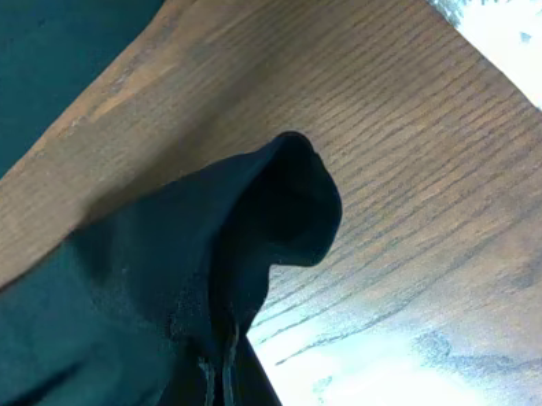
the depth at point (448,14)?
0.208m
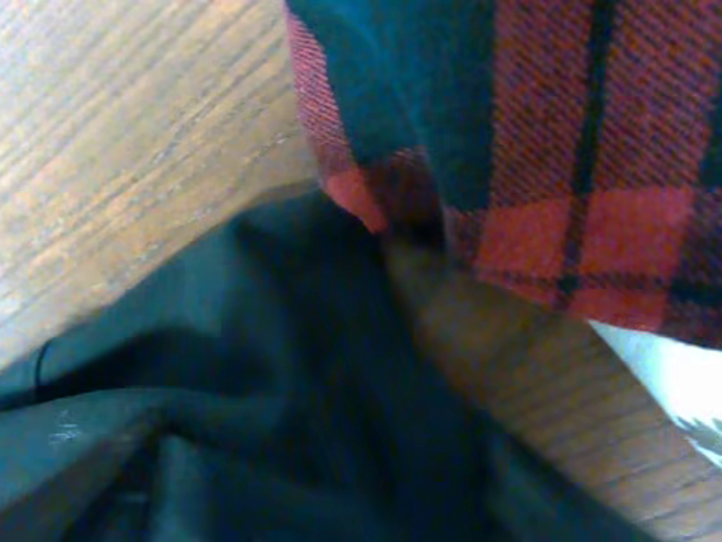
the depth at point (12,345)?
0.147m
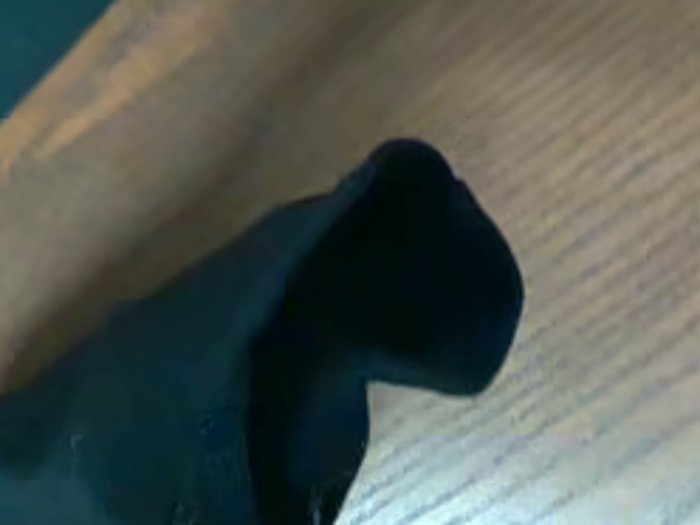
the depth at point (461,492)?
0.234m
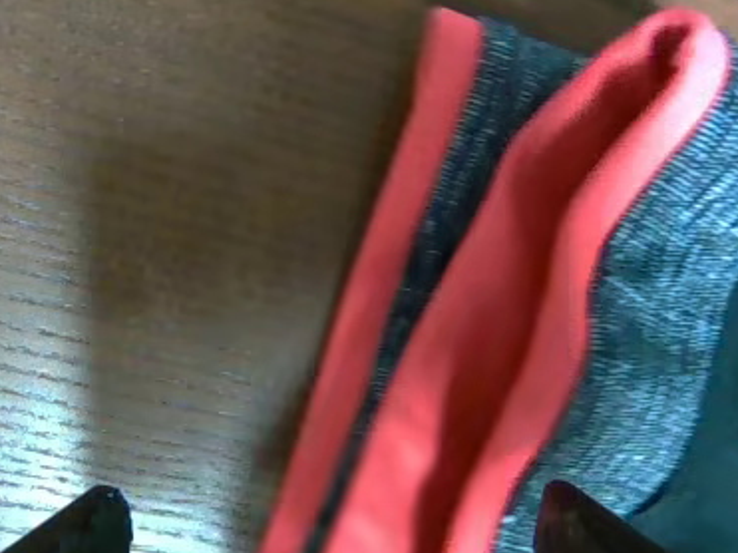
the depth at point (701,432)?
0.156m
